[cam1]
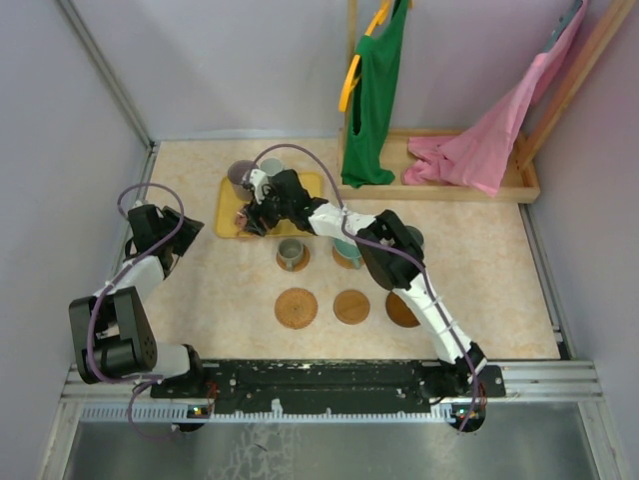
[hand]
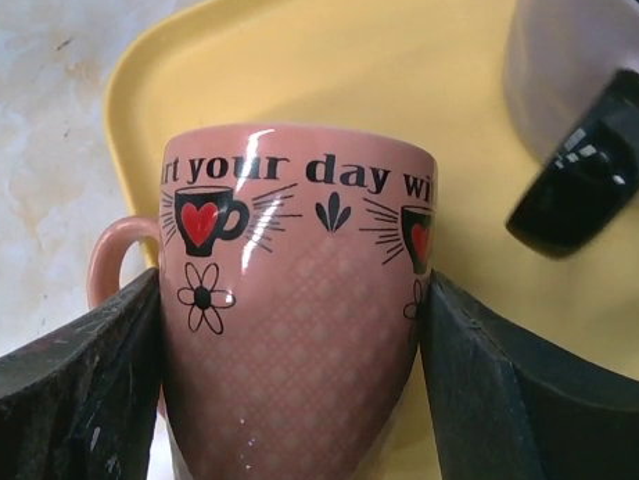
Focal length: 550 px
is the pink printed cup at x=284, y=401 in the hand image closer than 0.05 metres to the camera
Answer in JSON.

{"value": false}

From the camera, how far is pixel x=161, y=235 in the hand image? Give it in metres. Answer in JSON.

{"value_m": 0.122}

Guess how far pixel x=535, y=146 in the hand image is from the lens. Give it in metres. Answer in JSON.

{"value_m": 0.159}

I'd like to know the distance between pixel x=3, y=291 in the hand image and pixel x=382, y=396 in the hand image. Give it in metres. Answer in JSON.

{"value_m": 0.143}

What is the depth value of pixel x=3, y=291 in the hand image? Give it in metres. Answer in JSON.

{"value_m": 0.187}

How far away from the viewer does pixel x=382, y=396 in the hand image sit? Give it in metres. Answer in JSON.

{"value_m": 0.115}

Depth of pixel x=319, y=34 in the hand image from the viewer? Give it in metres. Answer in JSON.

{"value_m": 0.189}

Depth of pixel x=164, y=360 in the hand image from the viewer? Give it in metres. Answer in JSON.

{"value_m": 0.132}

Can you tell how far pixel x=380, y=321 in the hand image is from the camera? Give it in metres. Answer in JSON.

{"value_m": 0.112}

